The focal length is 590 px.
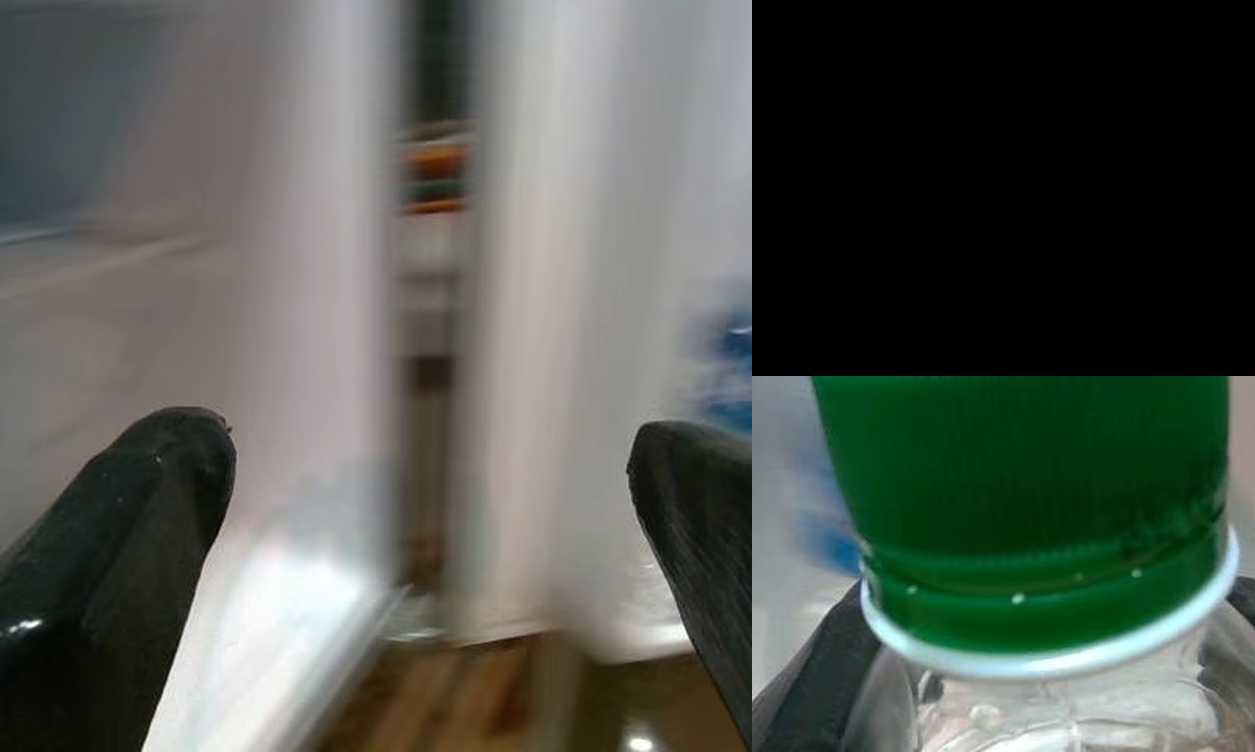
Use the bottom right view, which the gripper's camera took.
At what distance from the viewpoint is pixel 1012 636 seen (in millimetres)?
62

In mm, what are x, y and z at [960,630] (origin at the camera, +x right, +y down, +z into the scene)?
(-4, 7, 63)

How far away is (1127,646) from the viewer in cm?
6.5

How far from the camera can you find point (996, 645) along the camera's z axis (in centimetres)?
6.3

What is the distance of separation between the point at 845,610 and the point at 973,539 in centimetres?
2.5

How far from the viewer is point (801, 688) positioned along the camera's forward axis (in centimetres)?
6.6

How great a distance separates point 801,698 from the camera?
0.065m

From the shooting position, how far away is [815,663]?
6.8cm

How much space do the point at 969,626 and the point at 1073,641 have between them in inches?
0.44

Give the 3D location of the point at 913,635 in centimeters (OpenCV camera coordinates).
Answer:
(-1.0, 0.8, 6.8)

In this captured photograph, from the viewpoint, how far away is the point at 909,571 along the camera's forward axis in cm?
6.2

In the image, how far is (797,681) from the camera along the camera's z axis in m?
0.067

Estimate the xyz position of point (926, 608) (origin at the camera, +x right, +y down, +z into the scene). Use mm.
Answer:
(-8, 5, 64)

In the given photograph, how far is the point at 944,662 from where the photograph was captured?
6.7 cm
